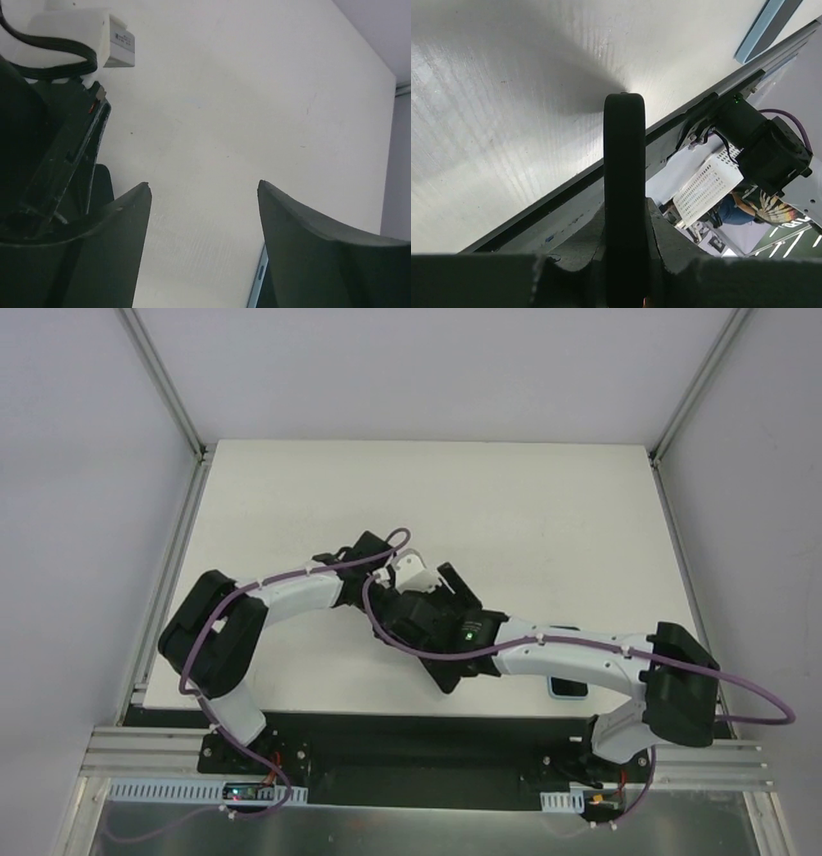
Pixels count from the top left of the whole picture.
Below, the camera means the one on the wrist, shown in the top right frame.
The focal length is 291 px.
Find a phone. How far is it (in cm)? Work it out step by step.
Pixel: (625, 156)
Opposite edges: (604, 201), (645, 201)
Span in pixels = 645 − 604 = 41 px
Real span ≈ 1.4 cm
Distance = focal length × real span ÷ span in pixels = 291 × 1.4 ÷ 41 = 9.9 cm
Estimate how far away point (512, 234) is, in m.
0.249
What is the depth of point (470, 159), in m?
0.143
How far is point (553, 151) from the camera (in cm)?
19.6
